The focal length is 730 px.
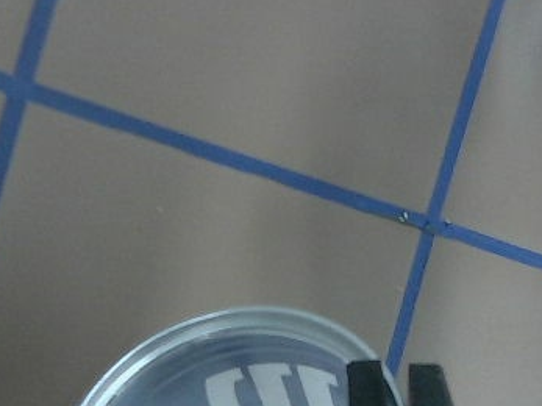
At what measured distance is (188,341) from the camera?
18.4cm

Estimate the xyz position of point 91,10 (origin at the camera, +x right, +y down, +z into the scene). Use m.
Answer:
(-0.093, -0.100, 0.396)

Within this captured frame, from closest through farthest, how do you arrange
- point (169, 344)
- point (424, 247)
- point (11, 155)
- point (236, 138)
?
point (169, 344), point (11, 155), point (236, 138), point (424, 247)

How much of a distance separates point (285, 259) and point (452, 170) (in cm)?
12.2

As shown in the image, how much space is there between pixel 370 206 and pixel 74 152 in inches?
6.71

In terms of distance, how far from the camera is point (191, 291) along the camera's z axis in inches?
16.17

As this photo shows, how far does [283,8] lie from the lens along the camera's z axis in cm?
42.4

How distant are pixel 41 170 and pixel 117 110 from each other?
0.05 m

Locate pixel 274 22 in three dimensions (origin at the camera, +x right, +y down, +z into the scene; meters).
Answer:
(0.002, -0.102, 0.422)

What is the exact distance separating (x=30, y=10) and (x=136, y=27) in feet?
0.17

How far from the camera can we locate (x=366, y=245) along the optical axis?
1.437ft

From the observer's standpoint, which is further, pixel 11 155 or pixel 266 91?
pixel 266 91

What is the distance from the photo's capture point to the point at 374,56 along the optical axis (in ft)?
1.44

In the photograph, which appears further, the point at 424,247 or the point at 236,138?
the point at 424,247

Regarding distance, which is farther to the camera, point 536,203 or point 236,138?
point 536,203

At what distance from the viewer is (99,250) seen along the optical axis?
15.66 inches

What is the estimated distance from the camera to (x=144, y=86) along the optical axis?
40.3 centimetres

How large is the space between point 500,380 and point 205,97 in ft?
0.85

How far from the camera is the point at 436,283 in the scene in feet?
1.48

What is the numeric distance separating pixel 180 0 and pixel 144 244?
134 millimetres

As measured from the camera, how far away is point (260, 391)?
19.3cm

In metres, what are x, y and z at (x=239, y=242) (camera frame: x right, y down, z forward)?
(-0.017, 0.023, 0.418)

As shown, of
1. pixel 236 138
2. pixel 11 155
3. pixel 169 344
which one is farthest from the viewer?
pixel 236 138
